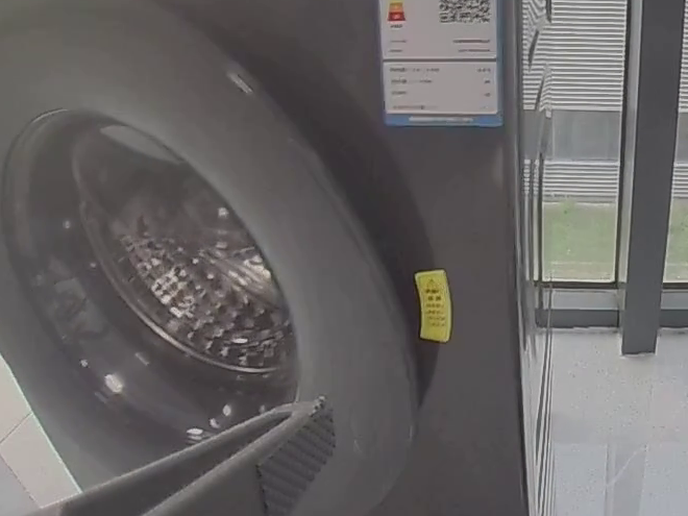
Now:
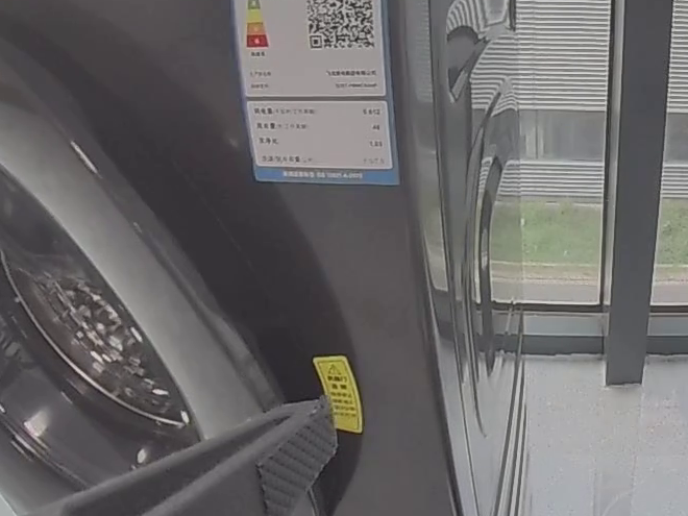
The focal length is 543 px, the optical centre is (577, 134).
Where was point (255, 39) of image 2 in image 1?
[395, 14]
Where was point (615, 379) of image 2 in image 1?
[630, 349]
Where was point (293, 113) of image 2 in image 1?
[422, 71]
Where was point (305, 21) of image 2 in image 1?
[437, 2]
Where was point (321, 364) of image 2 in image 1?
[422, 278]
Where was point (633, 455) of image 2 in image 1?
[648, 417]
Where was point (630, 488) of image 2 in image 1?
[647, 446]
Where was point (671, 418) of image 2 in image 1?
[682, 384]
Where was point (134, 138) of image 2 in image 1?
[276, 94]
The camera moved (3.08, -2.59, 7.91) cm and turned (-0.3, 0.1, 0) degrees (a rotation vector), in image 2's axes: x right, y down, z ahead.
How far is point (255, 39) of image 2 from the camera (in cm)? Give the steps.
In image 1: (395, 14)
Lens distortion: too large to triangulate
Depth ≈ 19.4 cm
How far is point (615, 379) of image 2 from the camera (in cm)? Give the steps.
In image 1: (630, 349)
Lens distortion: too large to triangulate
Depth ≈ 89.2 cm
